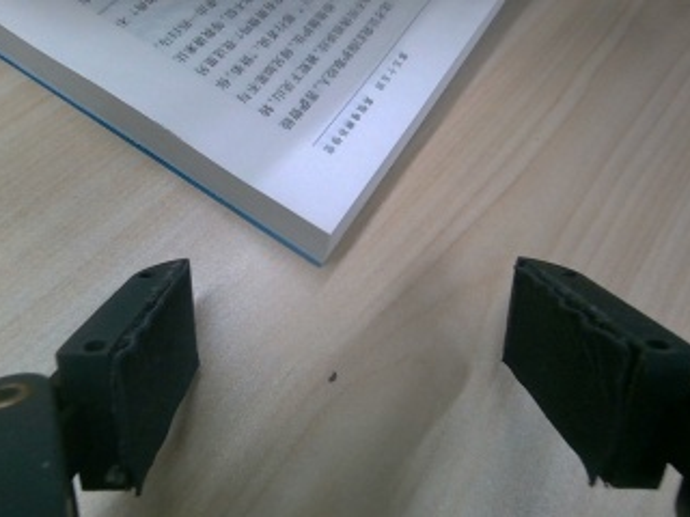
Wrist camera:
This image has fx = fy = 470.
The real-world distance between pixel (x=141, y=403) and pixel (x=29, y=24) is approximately 4.9 inches.
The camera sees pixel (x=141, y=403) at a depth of 2.4 inches.
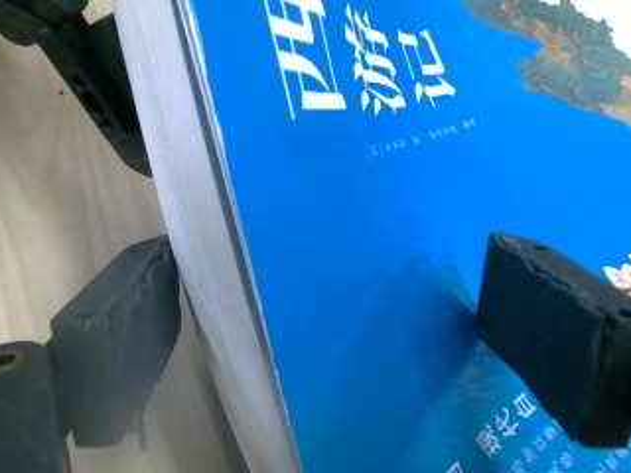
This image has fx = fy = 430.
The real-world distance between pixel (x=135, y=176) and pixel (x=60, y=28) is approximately 2.7 inches.
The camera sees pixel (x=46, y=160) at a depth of 5.6 inches.
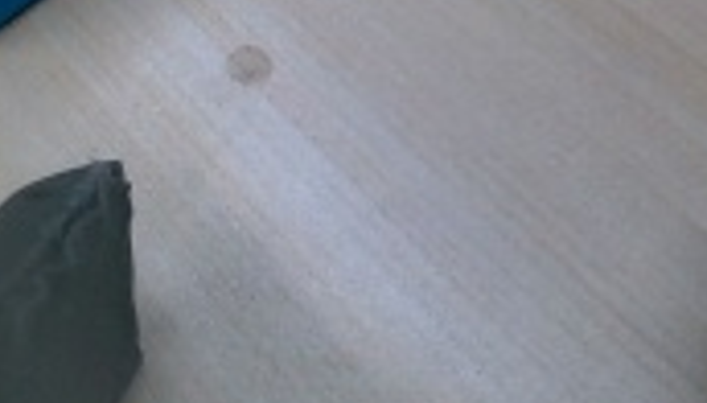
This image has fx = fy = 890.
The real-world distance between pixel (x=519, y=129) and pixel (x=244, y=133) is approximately 1.4 inches.
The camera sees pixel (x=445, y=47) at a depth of 4.9 inches.
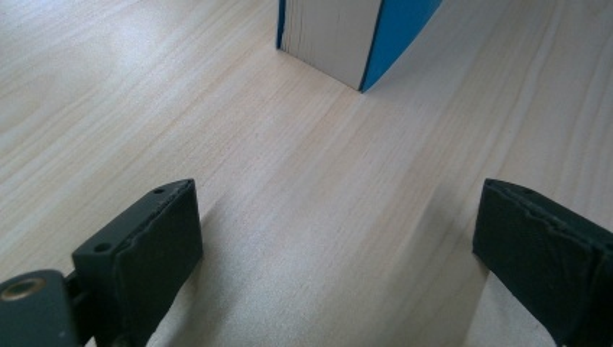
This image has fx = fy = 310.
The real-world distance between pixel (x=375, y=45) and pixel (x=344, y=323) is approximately 3.8 inches.
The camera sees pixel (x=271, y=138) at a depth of 4.7 inches.
